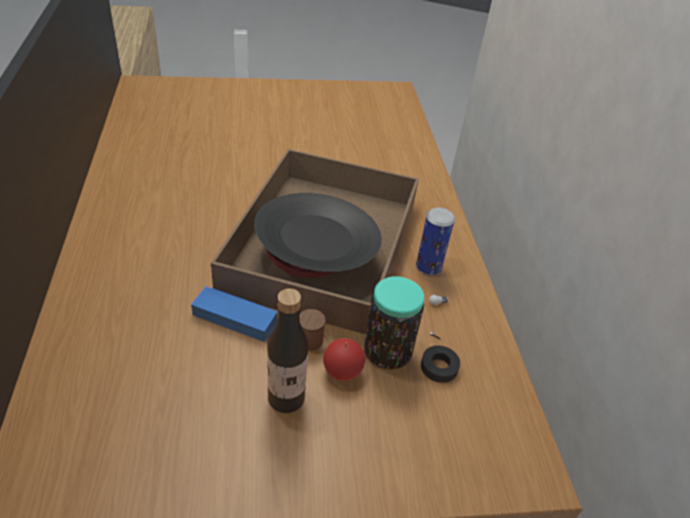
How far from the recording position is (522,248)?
4.991 feet

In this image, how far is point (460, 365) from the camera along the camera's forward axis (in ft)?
3.37

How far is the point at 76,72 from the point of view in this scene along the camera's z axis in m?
1.29

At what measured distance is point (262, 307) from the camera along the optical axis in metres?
1.07

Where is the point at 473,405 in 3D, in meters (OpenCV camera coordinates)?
(0.208, 0.237, 0.992)

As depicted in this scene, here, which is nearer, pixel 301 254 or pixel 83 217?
pixel 301 254

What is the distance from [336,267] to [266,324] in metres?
0.16

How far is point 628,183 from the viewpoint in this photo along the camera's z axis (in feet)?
3.54

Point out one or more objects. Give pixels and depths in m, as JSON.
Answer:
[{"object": "can", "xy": [434, 241], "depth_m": 1.144}, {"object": "block", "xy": [234, 313], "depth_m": 1.056}, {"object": "cylinder", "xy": [313, 327], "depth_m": 1.013}]

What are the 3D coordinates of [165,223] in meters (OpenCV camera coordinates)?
(-0.370, -0.073, 1.259)

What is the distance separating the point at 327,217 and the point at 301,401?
0.41m

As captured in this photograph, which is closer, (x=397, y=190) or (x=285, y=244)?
(x=285, y=244)

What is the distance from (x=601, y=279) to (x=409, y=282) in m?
0.43

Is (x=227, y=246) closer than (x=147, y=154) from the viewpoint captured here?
Yes

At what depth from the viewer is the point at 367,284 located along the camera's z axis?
1172 mm

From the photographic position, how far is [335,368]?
968mm

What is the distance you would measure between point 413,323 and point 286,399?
22.7 cm

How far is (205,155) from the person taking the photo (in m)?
1.45
